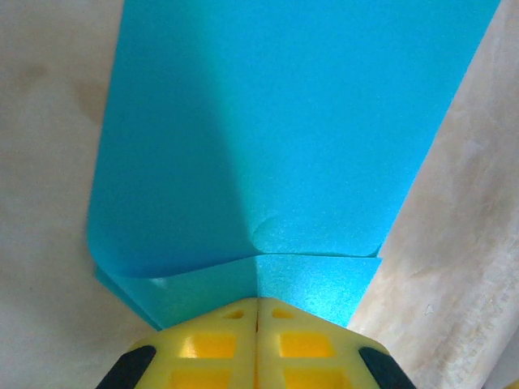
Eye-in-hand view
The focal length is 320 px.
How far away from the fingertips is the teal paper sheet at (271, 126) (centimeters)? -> I estimate 5.5 centimeters.
